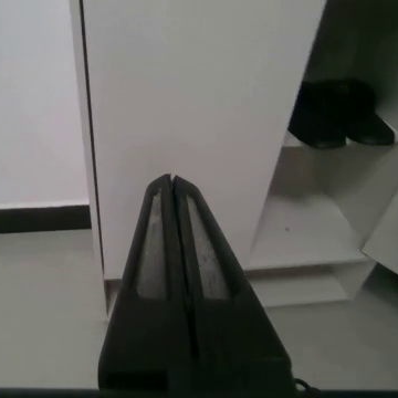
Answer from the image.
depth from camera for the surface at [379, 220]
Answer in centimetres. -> It's 63.8 centimetres away.
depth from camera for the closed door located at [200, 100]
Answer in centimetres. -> It's 39.7 centimetres away.
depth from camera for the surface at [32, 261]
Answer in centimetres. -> It's 71.8 centimetres away.
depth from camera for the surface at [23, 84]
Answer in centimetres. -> It's 58.4 centimetres away.
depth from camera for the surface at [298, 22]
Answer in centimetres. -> It's 37.3 centimetres away.
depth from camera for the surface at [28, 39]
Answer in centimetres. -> It's 54.3 centimetres away.
